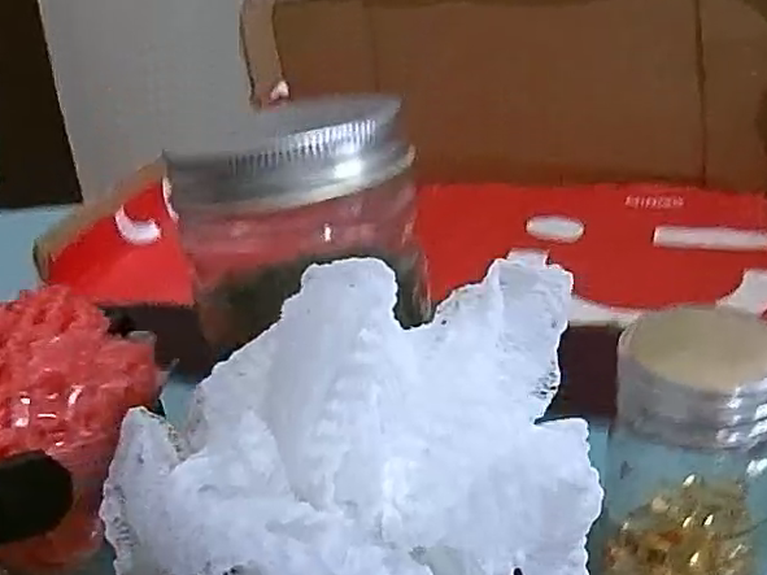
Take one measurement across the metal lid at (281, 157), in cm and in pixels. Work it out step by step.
Physical size ~ 5.1 cm
Endpoints: (169, 186), (400, 128)
Apparent size = sqrt((400 - 169)**2 + (186 - 128)**2) = 238 px
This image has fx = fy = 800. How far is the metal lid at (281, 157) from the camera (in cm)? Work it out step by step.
Distance from the camera = focal length * physical size / apparent size = 800 * 5.1 / 238 = 17.1 cm
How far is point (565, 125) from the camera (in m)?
0.47
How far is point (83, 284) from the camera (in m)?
0.37
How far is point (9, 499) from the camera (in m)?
0.16
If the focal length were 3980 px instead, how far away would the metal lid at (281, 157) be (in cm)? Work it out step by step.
Distance from the camera = focal length * physical size / apparent size = 3980 * 5.1 / 238 = 85.3 cm
